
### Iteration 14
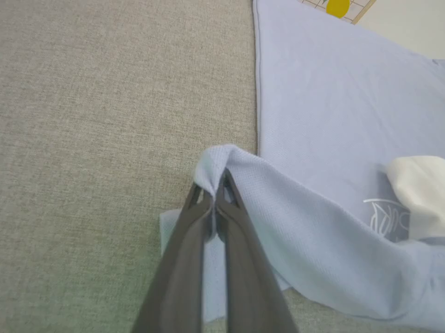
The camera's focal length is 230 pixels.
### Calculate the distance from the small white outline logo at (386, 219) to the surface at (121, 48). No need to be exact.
Going straight from the small white outline logo at (386, 219) to the surface at (121, 48) covers 10 inches.


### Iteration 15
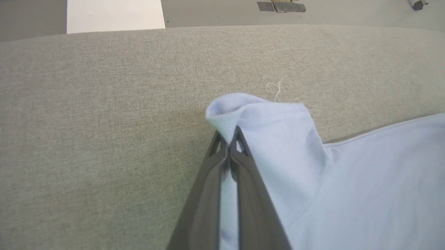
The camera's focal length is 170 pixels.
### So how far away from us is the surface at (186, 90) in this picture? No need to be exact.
The distance from the camera to the surface at (186, 90) is 6 inches.

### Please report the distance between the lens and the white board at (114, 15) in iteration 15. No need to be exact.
The white board at (114, 15) in iteration 15 lies at roughly 15 inches from the camera.

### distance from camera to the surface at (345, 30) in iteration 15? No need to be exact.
The surface at (345, 30) in iteration 15 has a depth from the camera of 9 inches.

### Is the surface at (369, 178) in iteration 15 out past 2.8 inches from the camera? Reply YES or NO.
YES

